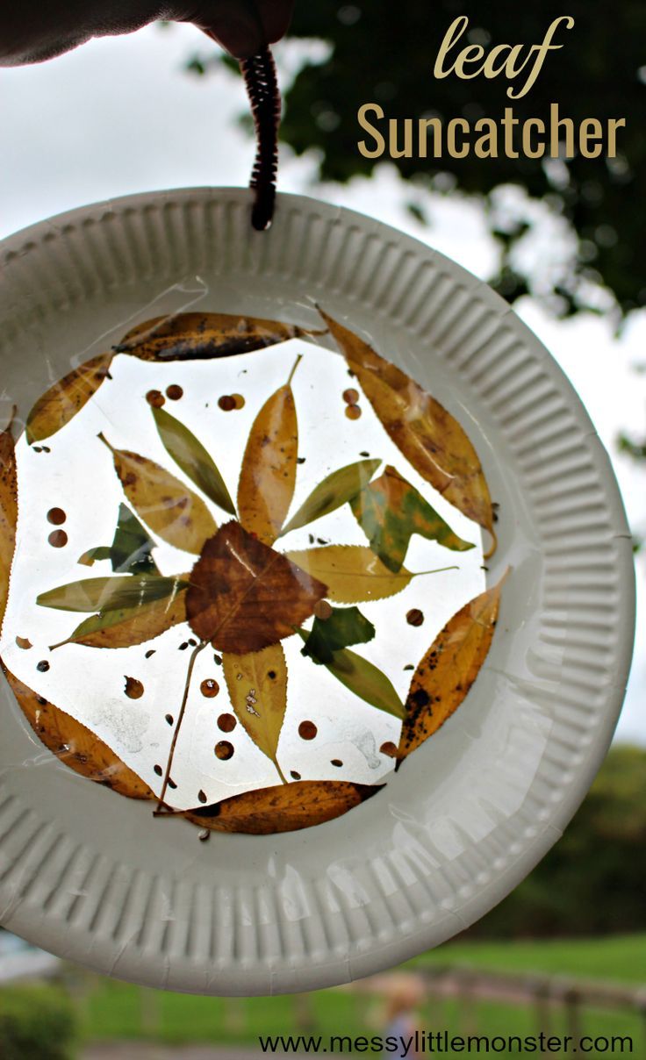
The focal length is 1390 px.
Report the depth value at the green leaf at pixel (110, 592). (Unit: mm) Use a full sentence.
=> From the lens, the green leaf at pixel (110, 592) is about 391 mm away.
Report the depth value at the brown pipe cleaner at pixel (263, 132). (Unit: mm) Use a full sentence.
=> From the lens, the brown pipe cleaner at pixel (263, 132) is about 402 mm away.
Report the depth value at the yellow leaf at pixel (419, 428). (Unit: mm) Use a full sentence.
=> From the lens, the yellow leaf at pixel (419, 428) is about 413 mm away.
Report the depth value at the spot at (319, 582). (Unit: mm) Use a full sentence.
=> From the lens, the spot at (319, 582) is about 400 mm away.
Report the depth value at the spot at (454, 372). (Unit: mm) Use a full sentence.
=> From the lens, the spot at (454, 372) is about 413 mm away.
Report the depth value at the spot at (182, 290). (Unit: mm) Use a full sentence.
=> From the lens, the spot at (182, 290) is about 409 mm away.
